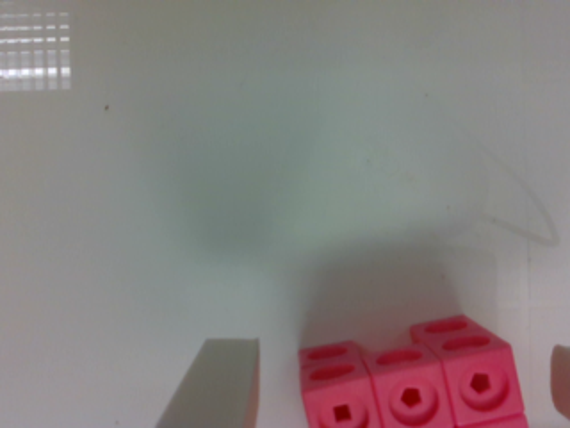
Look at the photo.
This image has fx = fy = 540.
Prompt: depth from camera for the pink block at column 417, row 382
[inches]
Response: Roughly 5.9 inches.

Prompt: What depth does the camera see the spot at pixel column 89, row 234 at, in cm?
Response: Its depth is about 18.5 centimetres.

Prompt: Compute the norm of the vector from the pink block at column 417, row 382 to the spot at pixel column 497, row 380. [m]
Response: Best guess: 0.022 metres.

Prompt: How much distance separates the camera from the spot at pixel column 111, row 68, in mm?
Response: The depth is 185 millimetres.

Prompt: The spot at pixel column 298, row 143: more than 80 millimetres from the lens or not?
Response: yes

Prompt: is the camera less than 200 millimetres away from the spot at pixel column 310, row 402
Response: yes

